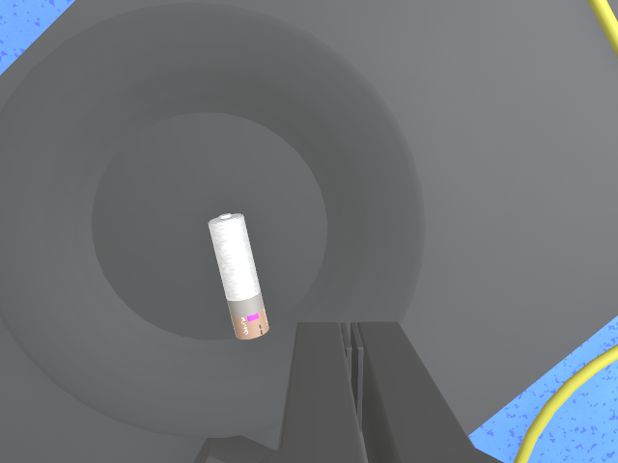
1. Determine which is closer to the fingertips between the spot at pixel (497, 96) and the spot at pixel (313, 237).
Closest is the spot at pixel (313, 237).
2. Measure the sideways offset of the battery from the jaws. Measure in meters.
Something like 0.036 m to the left.
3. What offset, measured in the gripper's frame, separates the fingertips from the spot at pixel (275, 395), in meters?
Approximately 0.022 m to the left, 0.058 m down and 0.090 m forward.
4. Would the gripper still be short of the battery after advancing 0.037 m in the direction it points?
Yes.
